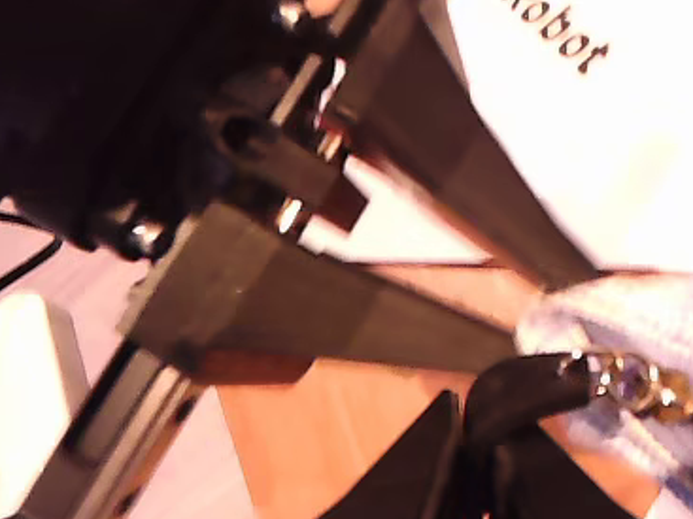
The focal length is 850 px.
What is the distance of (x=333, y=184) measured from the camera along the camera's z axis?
15.8cm

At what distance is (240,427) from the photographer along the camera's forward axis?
38.5 cm

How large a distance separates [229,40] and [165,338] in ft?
0.17

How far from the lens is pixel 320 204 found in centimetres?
15.9

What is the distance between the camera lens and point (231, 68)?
0.15m

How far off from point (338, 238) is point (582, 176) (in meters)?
0.12

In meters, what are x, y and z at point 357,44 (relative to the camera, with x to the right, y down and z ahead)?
(0.002, -0.039, 0.155)

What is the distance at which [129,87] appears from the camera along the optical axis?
15.3 centimetres

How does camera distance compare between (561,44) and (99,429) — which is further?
(561,44)

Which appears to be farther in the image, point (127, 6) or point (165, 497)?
point (165, 497)

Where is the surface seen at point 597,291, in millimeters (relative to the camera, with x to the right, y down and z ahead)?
(42, 5, 139)

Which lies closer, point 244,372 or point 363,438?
point 244,372

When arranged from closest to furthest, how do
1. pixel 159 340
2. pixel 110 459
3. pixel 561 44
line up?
pixel 159 340, pixel 110 459, pixel 561 44

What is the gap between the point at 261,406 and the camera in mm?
384

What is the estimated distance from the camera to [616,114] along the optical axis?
34.4 centimetres

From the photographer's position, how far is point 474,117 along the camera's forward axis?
5.84 inches

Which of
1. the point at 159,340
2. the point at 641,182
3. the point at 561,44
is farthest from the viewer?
the point at 561,44

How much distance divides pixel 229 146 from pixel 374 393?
0.711 feet

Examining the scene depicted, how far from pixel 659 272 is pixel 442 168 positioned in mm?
179

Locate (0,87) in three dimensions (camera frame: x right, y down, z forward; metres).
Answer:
(-0.059, -0.030, 0.158)

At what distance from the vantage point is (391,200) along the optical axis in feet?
1.30

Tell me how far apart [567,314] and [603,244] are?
0.19m

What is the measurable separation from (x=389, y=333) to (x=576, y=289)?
0.03 meters
